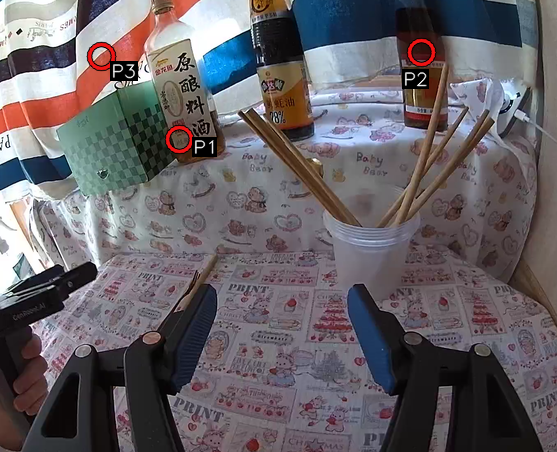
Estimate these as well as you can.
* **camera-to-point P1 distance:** 11.7 inches.
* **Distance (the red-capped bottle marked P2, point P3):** 18.6 inches.
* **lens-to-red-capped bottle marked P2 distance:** 8.2 inches.
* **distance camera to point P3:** 10.6 inches.
